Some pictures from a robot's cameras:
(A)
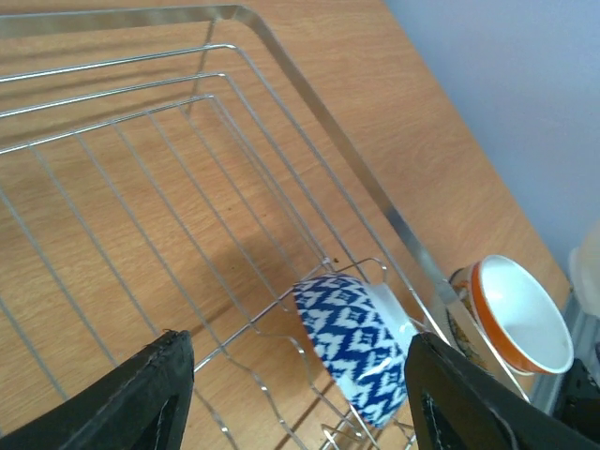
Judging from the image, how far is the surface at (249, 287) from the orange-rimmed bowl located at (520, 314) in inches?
I get 11.5 inches.
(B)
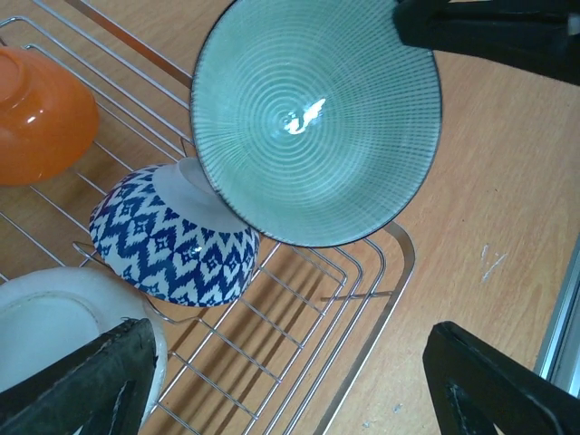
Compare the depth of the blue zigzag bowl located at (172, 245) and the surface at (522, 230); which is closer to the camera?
Looks like the blue zigzag bowl located at (172, 245).
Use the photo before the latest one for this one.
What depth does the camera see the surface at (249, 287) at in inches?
The surface at (249, 287) sits about 12.6 inches away.
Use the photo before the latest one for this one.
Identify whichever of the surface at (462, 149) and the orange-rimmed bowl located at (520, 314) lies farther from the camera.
The surface at (462, 149) is the more distant one.
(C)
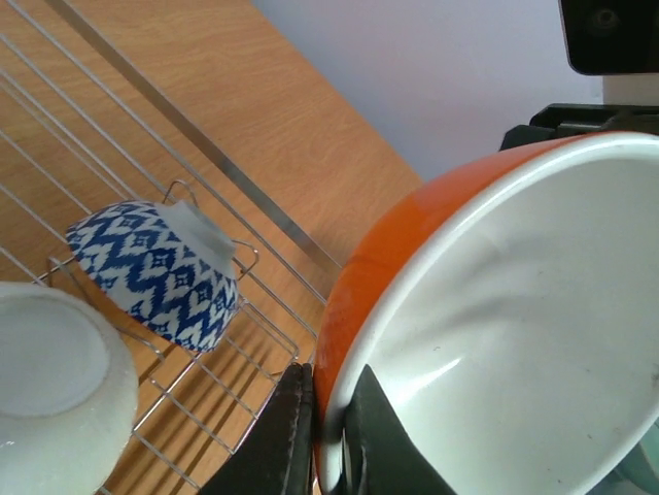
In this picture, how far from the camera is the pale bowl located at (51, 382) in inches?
The camera is 6.1 inches from the pale bowl located at (51, 382).
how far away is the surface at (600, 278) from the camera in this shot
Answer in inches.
Somewhere near 4.9 inches.
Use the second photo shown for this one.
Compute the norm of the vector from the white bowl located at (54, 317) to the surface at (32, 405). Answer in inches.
Roughly 5.6 inches in a straight line.
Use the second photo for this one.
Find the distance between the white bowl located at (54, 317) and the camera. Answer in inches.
Maybe 6.8 inches.
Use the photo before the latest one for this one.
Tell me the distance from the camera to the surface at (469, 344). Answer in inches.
Depth: 3.0 inches.
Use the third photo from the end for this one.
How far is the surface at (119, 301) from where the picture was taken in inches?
Estimated at 10.3 inches.
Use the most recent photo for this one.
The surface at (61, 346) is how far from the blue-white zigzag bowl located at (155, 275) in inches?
2.3 inches
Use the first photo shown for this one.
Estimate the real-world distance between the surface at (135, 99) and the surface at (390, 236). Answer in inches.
Around 12.2 inches, point to point.
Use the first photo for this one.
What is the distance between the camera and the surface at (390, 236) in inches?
The camera is 17.4 inches from the surface at (390, 236).
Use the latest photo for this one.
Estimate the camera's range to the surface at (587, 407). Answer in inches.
Estimated at 5.3 inches.
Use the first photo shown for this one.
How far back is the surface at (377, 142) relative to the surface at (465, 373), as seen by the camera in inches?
The gap is 17.0 inches.
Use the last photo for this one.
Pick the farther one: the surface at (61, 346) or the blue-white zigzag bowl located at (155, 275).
The more distant is the blue-white zigzag bowl located at (155, 275).
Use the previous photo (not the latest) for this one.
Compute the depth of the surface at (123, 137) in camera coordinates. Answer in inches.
13.2 inches.
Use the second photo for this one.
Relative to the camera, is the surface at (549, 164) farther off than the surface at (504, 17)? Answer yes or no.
yes
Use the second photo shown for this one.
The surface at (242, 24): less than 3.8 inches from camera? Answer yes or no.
no
